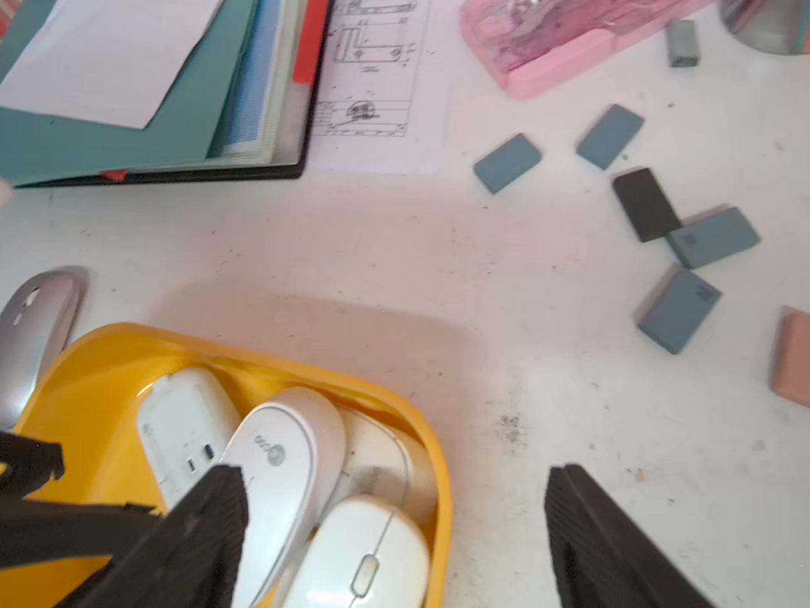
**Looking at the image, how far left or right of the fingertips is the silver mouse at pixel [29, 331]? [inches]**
11.1 in to the left

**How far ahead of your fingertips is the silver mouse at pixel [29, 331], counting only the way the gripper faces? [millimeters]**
193 mm

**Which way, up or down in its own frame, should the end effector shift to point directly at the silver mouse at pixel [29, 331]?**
down

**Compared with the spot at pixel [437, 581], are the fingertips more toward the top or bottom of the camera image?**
top

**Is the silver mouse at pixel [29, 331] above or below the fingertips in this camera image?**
above

